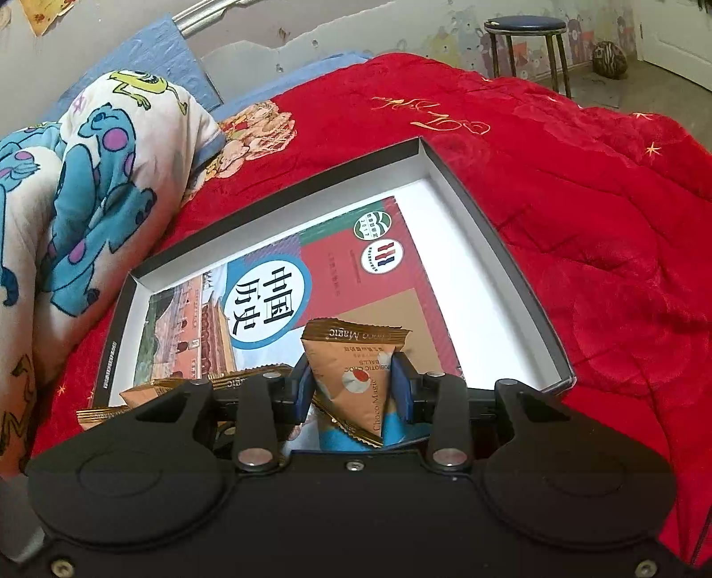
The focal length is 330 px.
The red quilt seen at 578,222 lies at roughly 7.5 inches from the camera.
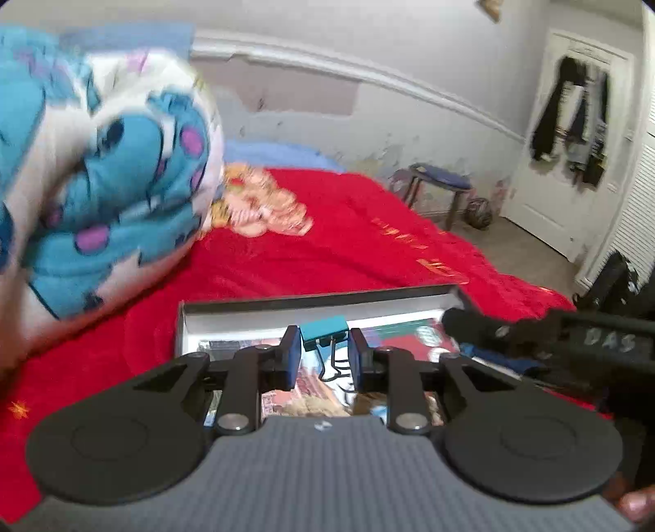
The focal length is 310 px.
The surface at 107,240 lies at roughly 9.1 inches from the camera.
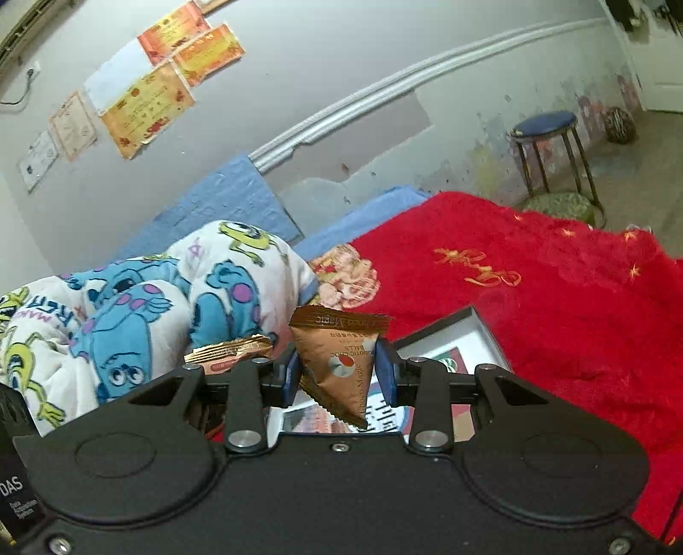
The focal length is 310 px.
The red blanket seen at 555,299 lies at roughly 12.9 inches from the camera.
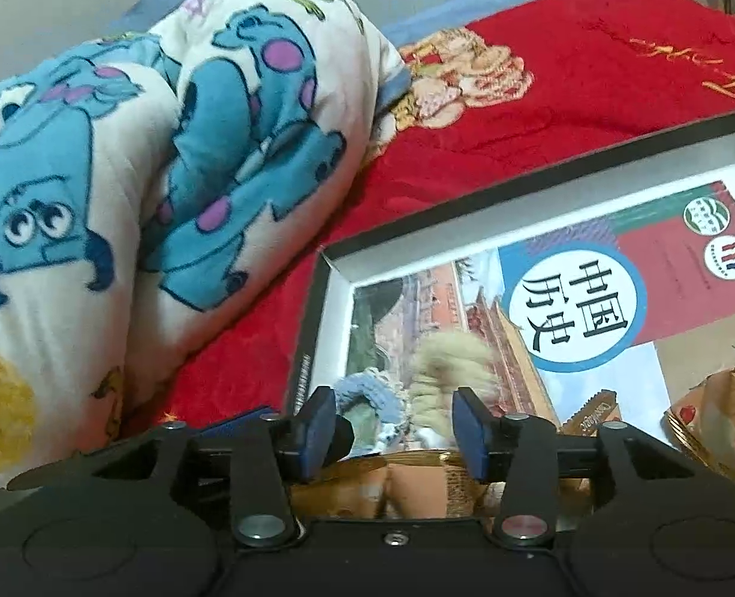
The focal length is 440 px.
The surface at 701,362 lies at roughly 6.5 inches from the camera.
